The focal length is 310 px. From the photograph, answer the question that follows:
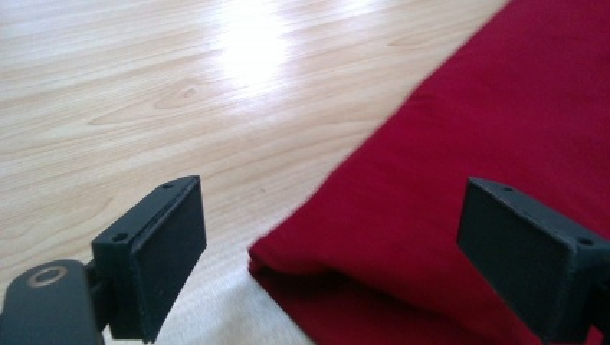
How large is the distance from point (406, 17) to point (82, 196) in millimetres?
267

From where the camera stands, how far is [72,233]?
5.79 inches

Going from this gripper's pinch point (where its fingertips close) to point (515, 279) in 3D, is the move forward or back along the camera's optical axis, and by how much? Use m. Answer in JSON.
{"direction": "back", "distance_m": 0.041}

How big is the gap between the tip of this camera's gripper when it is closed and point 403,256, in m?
0.046

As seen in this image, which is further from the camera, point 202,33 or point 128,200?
point 202,33

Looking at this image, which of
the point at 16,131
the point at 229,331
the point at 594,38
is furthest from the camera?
the point at 594,38

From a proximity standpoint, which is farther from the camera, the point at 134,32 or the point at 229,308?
the point at 134,32

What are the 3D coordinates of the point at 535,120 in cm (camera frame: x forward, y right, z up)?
(19.9, 14.8, 3.4)

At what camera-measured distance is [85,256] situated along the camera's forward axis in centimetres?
14.1

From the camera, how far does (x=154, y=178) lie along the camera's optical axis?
0.166 meters

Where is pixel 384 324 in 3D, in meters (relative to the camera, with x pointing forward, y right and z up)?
(0.117, 0.030, -0.057)

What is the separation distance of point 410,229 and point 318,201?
1.81 inches

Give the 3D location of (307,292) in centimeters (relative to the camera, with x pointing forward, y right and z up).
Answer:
(12.6, 0.1, -4.8)

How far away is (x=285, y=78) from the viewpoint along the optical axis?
0.705 ft

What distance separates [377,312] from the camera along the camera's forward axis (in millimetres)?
120

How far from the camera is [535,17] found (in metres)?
0.267

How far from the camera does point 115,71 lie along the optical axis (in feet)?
0.699

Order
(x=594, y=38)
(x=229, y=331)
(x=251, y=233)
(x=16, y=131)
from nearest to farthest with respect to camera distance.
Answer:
(x=229, y=331)
(x=251, y=233)
(x=16, y=131)
(x=594, y=38)

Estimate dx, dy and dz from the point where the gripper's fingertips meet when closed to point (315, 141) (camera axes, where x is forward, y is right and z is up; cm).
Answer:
(7.1, -0.3, 2.6)

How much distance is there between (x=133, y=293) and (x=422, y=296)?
0.334 feet

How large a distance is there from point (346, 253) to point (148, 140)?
0.130m

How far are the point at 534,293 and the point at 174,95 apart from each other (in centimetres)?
20.4

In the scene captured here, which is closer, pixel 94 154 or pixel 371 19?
pixel 94 154

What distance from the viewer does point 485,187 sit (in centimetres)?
8.2

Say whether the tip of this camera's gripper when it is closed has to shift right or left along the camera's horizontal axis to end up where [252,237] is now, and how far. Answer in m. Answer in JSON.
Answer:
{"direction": "left", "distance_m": 0.035}

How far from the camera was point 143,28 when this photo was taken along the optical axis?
0.243m

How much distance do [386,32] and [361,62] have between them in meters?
0.046
